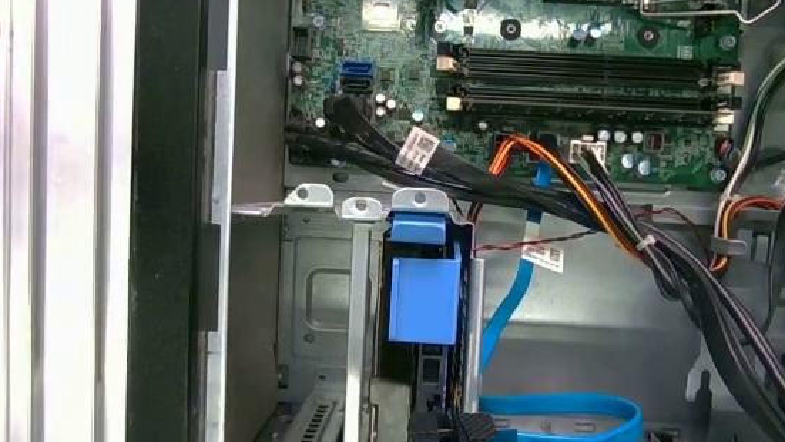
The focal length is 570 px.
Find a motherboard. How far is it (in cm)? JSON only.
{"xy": [466, 0], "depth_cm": 31.0}
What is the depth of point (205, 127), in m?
0.163
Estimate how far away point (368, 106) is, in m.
0.306
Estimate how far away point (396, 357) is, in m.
0.182
